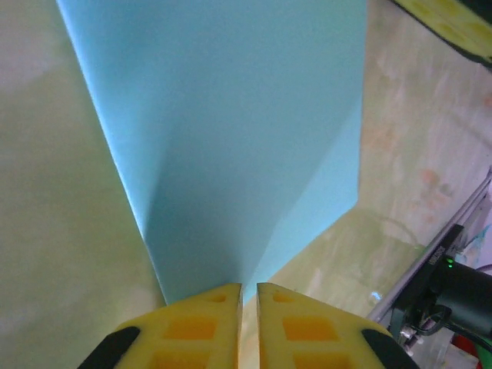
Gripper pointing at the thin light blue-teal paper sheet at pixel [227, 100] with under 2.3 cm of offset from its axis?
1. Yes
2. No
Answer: 2
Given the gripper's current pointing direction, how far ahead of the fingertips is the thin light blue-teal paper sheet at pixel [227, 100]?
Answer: 6 mm.
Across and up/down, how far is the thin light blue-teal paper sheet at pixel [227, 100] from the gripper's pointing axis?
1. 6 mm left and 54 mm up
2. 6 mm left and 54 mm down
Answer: 1
